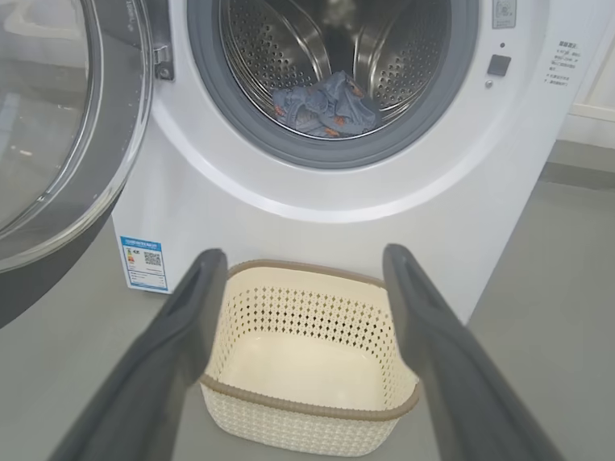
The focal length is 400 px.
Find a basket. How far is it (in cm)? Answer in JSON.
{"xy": [306, 379], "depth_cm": 57.9}
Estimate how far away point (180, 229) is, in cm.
57.8
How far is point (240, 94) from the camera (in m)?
0.51
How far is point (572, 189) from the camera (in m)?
1.28
